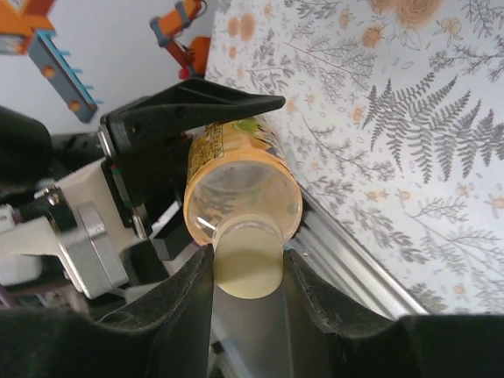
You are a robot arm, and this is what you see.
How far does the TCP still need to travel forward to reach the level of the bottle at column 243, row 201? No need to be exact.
3 centimeters

